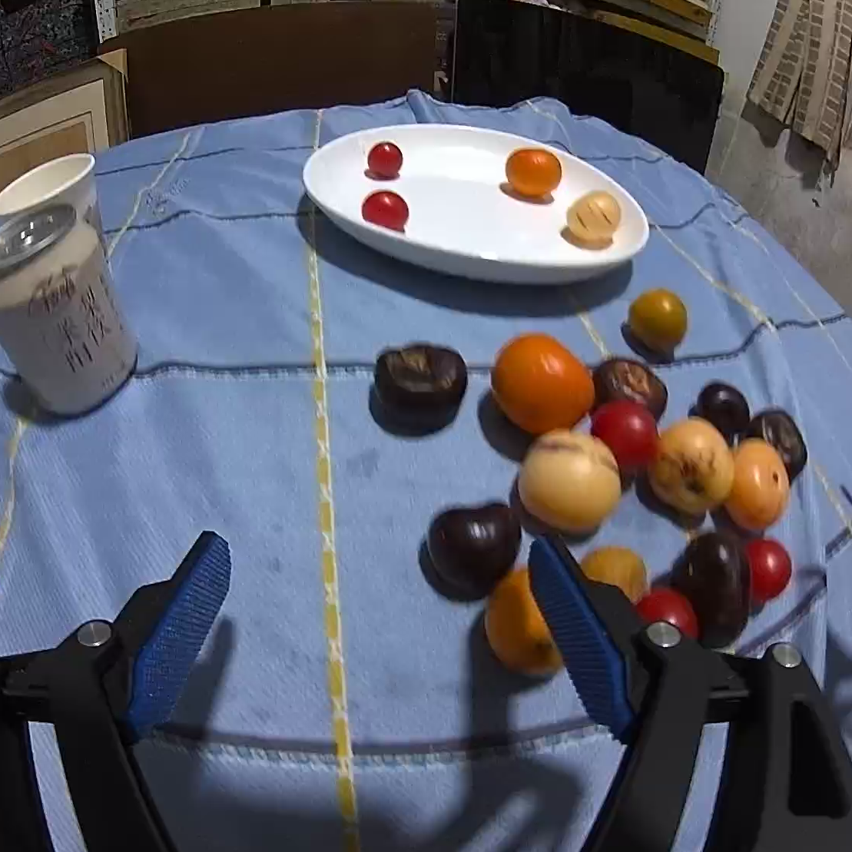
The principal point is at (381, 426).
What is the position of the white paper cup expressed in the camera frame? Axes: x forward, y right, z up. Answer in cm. (21.3, -19.2, 14.5)
